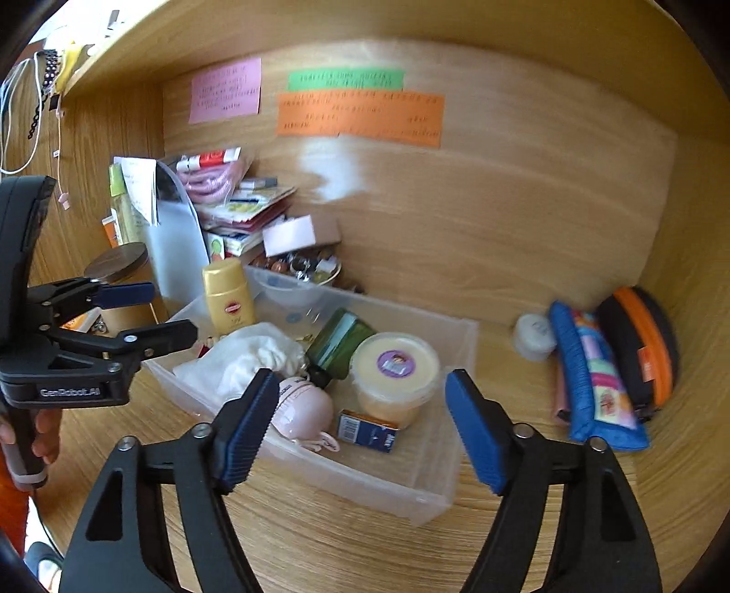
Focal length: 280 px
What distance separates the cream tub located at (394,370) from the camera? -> Relative to the camera, the cream tub located at (394,370) sits at a depth of 20.3cm.
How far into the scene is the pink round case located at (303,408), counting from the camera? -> The distance between the camera and the pink round case located at (303,408) comes out to 17.5cm.
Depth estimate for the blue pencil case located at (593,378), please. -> The estimated depth of the blue pencil case located at (593,378) from the camera is 19.6cm.
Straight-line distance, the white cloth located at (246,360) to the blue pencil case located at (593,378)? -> Measured point to point, the white cloth located at (246,360) and the blue pencil case located at (593,378) are 30.5cm apart.
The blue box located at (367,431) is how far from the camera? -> The distance between the camera and the blue box located at (367,431) comes out to 20.3cm.
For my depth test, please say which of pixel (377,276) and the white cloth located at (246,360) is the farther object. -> When pixel (377,276) and the white cloth located at (246,360) are compared by camera distance, the farther is pixel (377,276).
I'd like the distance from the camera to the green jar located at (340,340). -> The green jar located at (340,340) has a depth from the camera of 22.9cm.
